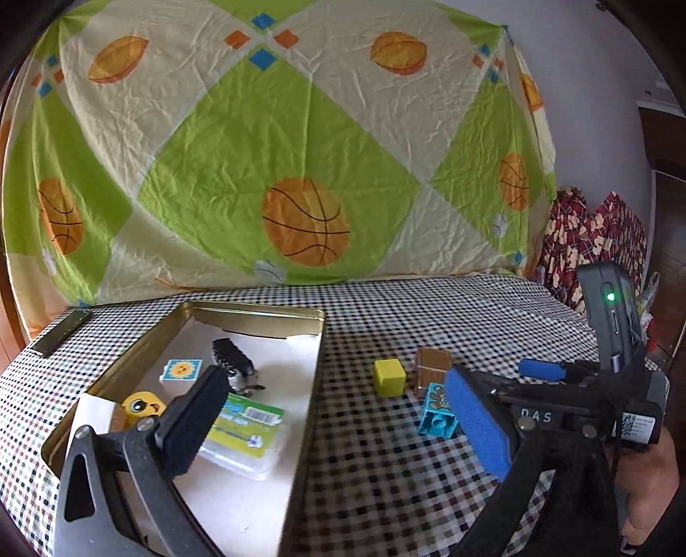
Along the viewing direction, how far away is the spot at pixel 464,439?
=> 18.8 cm
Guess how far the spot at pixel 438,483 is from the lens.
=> 15.0 cm
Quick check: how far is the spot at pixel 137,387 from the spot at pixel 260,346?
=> 16.2 cm
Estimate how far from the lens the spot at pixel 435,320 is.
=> 39.9 cm
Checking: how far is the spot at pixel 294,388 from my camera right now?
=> 24.9 cm
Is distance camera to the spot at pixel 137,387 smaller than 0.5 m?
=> Yes
